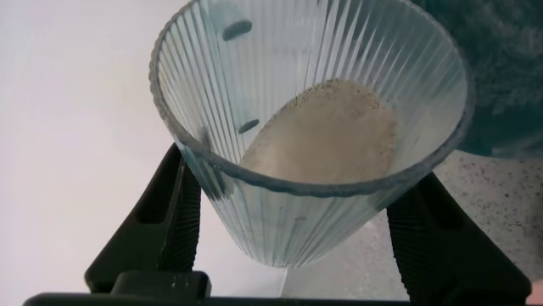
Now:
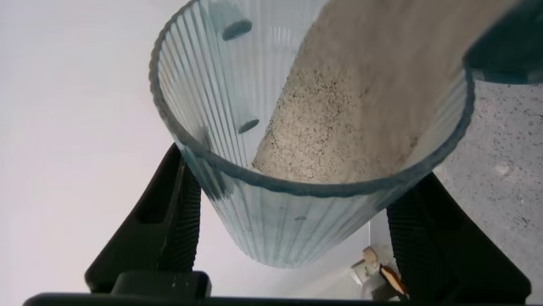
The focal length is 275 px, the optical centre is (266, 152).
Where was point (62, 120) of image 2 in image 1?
out of view
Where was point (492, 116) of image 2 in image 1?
hidden
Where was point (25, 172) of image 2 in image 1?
out of view
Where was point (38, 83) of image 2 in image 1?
out of view
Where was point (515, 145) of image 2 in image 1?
hidden
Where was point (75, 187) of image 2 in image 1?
out of view
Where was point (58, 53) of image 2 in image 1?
out of view
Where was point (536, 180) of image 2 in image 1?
hidden
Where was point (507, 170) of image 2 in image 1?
hidden
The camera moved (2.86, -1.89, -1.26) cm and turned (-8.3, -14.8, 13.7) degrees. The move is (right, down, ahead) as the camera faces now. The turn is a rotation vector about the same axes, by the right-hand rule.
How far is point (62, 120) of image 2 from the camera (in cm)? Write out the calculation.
In image 1: out of view, so can't triangulate
Depth by eye ≈ 30.4 cm
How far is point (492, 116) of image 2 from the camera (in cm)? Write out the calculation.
In image 1: hidden, so can't triangulate
Depth by eye ≈ 23.3 cm
